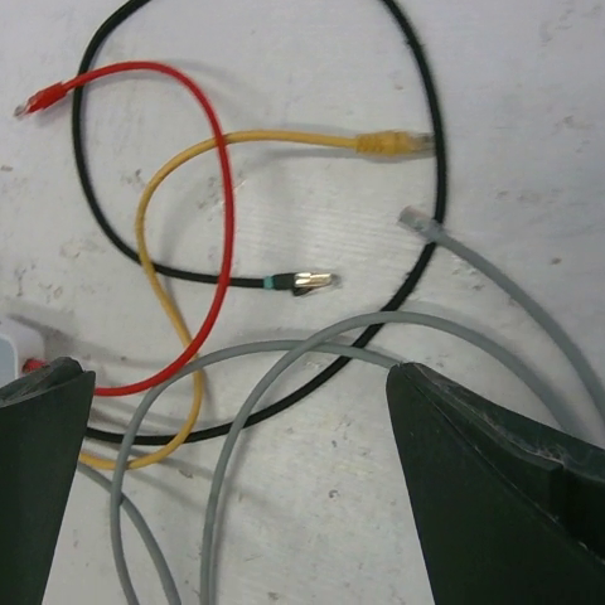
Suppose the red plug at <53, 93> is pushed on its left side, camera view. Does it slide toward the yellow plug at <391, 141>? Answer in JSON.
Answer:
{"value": "yes"}
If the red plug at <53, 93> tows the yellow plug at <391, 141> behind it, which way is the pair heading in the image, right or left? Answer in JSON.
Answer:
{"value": "left"}
